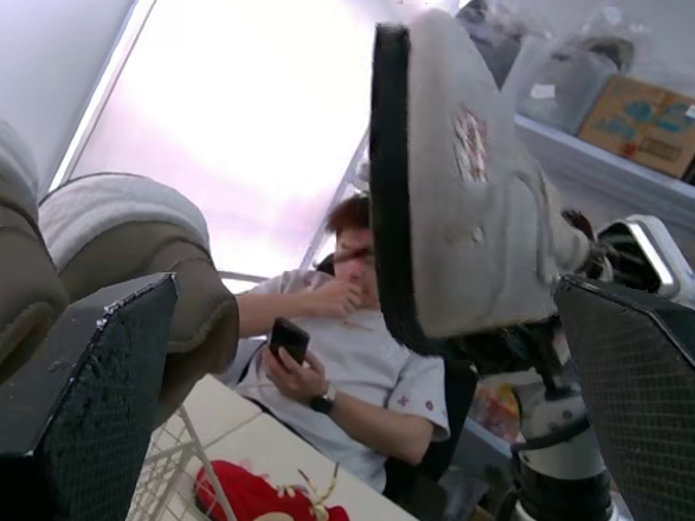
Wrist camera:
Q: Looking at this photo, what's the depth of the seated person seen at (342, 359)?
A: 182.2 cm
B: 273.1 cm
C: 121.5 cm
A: C
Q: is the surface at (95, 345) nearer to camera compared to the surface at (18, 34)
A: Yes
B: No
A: A
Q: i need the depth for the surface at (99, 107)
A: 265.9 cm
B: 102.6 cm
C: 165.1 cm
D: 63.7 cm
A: B
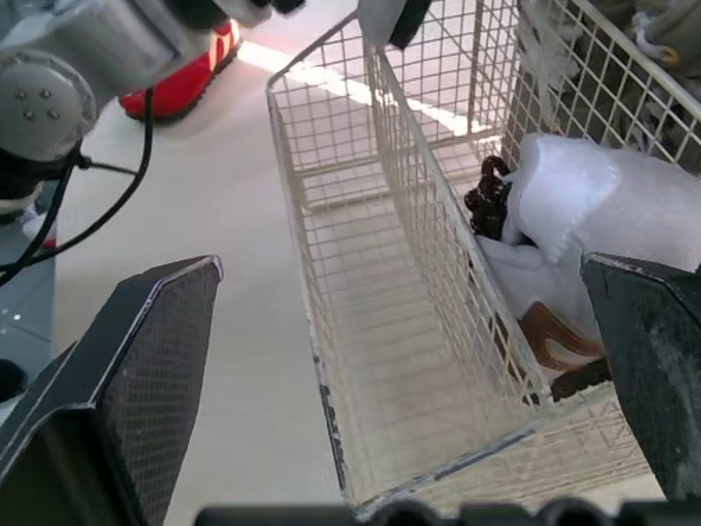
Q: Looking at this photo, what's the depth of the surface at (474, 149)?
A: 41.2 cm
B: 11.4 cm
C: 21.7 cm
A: A
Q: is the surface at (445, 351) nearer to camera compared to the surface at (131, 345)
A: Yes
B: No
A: B
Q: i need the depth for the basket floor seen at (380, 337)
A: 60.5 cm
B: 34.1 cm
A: B
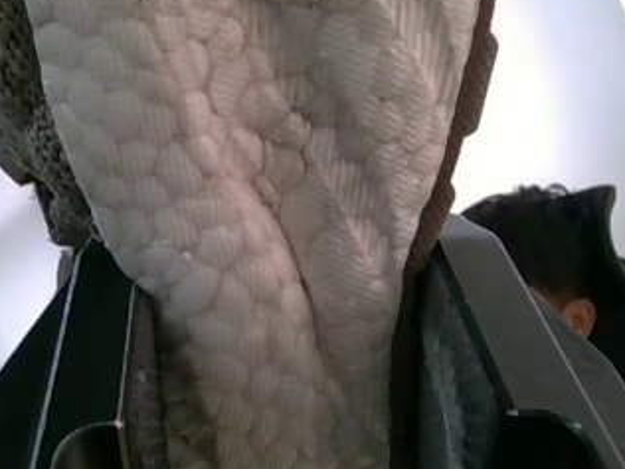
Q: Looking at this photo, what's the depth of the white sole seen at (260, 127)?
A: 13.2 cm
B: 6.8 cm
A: B
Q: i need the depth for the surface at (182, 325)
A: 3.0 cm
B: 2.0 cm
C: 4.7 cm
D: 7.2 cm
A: D
